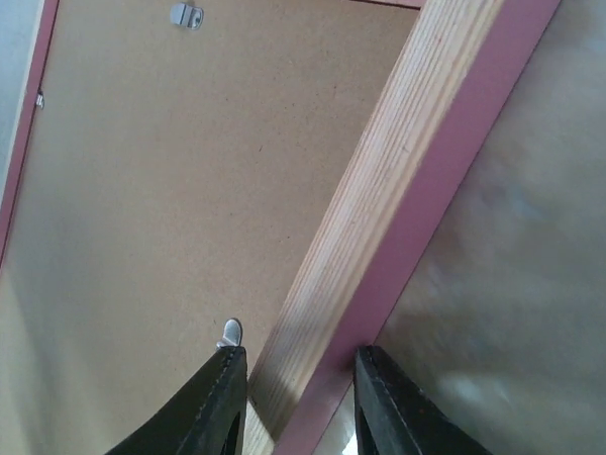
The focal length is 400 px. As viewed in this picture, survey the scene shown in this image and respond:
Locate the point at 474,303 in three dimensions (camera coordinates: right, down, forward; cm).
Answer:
(3.7, 1.6, 8.4)

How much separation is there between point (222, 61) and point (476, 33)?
0.351ft

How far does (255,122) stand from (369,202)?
0.070 m

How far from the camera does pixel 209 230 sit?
0.153 metres

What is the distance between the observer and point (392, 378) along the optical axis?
0.075 m

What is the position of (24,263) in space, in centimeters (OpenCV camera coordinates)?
(-22.3, 2.9, 31.2)

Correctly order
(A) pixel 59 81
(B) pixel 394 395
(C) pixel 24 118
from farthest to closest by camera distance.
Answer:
(C) pixel 24 118, (A) pixel 59 81, (B) pixel 394 395

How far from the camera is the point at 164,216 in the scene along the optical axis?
0.175m

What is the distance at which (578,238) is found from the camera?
73mm

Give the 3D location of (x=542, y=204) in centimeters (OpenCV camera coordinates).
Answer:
(4.7, -0.4, 7.8)

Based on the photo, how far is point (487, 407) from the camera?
0.081 m

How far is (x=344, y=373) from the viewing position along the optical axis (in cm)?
9.9

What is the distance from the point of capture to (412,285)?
0.094m

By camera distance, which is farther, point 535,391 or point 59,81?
point 59,81

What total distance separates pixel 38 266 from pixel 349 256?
11.40 inches

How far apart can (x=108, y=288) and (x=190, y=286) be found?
0.255ft

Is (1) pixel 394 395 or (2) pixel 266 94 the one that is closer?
(1) pixel 394 395

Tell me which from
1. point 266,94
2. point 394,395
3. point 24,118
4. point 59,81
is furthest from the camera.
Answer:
point 24,118

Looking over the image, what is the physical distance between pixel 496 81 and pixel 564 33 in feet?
0.050

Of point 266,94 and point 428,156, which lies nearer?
point 428,156

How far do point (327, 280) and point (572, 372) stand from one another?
0.050m

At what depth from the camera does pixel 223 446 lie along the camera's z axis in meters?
0.082

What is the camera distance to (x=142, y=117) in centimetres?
19.5
